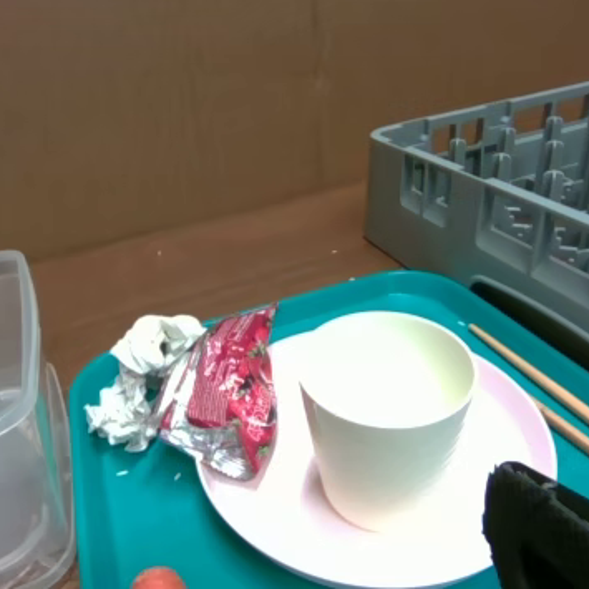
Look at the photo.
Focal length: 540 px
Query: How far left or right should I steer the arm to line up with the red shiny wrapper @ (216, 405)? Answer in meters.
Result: Maybe 0.007 m left.
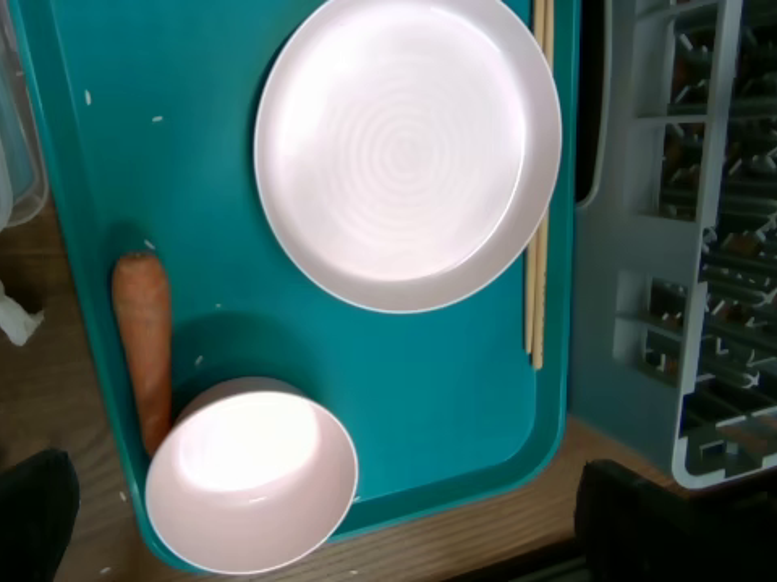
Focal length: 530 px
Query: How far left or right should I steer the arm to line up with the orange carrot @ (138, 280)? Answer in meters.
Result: Maybe 0.097 m left.
